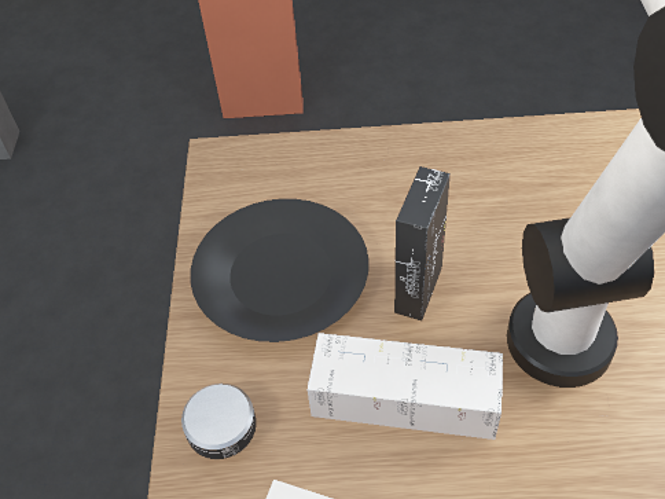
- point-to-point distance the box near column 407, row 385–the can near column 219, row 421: 8.8 inches
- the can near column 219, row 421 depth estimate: 36.0 inches
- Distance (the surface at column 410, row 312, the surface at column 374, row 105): 58.9 inches
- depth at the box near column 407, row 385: 35.2 inches
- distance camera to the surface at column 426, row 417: 35.5 inches
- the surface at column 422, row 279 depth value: 37.6 inches
